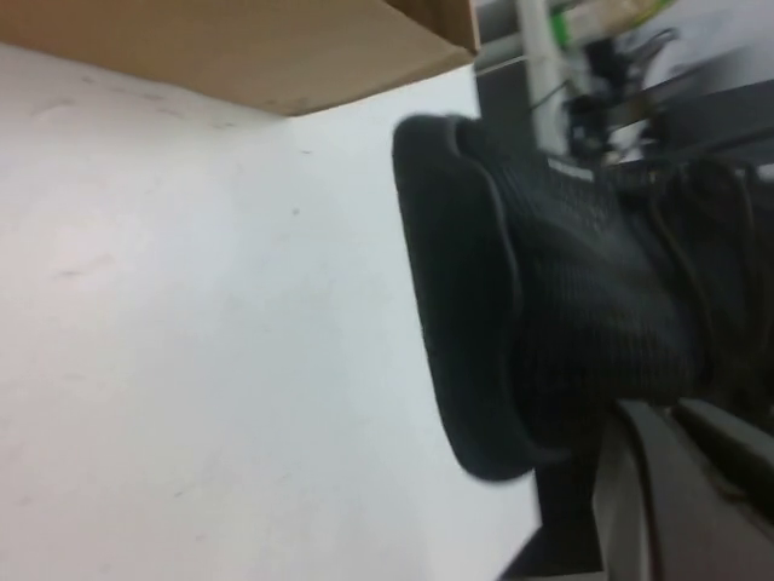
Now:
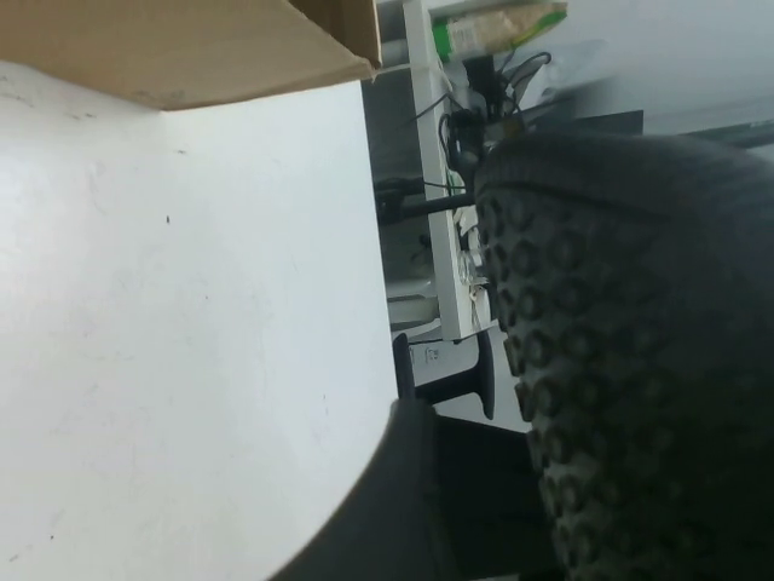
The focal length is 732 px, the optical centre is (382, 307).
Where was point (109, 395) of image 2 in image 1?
[256, 362]
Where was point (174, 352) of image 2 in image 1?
[309, 328]
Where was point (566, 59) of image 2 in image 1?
[693, 34]
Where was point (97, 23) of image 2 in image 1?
[231, 42]
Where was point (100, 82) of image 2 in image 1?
[237, 95]
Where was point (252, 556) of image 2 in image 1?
[386, 514]
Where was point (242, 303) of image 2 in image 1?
[366, 286]
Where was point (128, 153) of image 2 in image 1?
[262, 155]
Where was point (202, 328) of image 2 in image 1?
[332, 308]
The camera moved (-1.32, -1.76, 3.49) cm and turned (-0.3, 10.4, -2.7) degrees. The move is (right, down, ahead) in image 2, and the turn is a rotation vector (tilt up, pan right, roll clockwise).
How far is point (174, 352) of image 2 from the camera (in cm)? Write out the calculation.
In image 1: (309, 328)
Lens distortion: small
Corrected for the turn = (309, 328) rotated by (0.3, -10.4, 2.7) degrees = (170, 318)
Disparity in y = 318 - 352 = -34 px
Pixels from centre = 318 - 307 = 11 px
Depth = (focal length · move down - pixels from centre · move ahead) / disparity = (732 · (-1.76) - 11 · 3.49) / (-34) = (-1288.32 - 38.39) / (-34) = -1326.71 / (-34) = 39.0 cm
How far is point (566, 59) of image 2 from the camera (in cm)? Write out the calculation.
In image 1: (693, 34)
Lens distortion: small
Corrected for the turn = (693, 34) rotated by (0.3, -10.4, 2.7) degrees = (558, 57)
Disparity in x = 558 - 566 = -8 px, too small to triangulate
Depth by eye ≈ 166.7 cm
